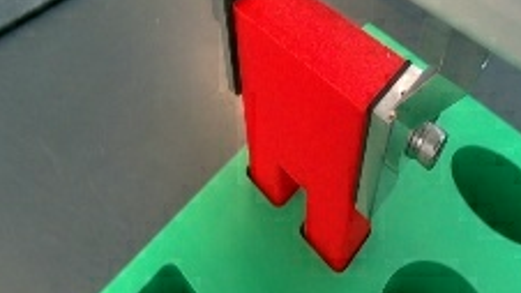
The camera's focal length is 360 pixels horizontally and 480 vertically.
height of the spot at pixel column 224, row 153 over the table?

0.0 centimeters

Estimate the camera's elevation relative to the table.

20.1 centimeters

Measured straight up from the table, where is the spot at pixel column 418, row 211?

4.9 centimeters

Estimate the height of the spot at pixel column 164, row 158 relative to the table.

0.0 centimeters

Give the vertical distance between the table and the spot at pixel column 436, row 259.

4.9 centimeters

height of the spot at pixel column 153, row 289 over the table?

4.1 centimeters

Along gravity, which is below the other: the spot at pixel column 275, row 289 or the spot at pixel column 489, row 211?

the spot at pixel column 489, row 211

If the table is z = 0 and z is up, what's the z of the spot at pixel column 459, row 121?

4.9 centimeters

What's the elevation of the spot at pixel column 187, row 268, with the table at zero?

4.9 centimeters

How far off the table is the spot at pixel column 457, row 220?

4.9 centimeters

